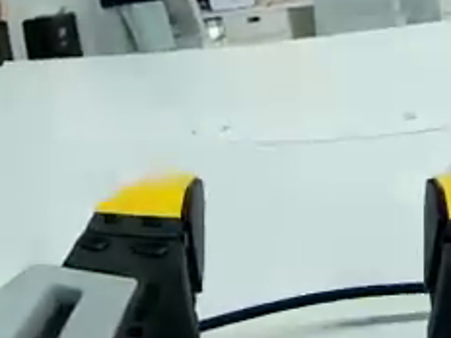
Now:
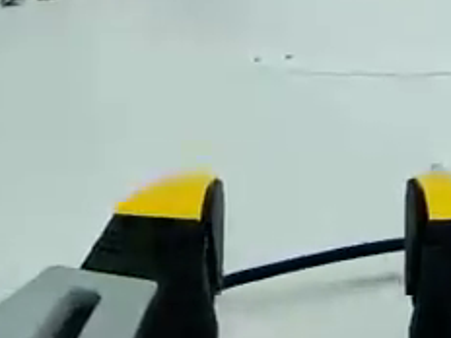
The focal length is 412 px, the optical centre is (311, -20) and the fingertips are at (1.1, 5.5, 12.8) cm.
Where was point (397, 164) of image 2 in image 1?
[349, 225]
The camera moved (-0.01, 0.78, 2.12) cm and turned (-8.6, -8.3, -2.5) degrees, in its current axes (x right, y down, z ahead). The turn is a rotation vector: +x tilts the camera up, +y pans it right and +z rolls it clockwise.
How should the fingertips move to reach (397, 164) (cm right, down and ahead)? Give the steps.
Match in image 1: (349, 225)
Lens distortion: too large to triangulate
Estimated depth ≈ 22.4 cm
Right of the camera ≈ 5.1 cm
Down from the camera ≈ 10.9 cm
From the fingertips = (right, down, depth) - fingertips = (5.1, 10.9, 22.4) - (1.1, 5.5, 12.8) = (4.0, 5.4, 9.6) cm
Would closing now pinch that exact spot? no
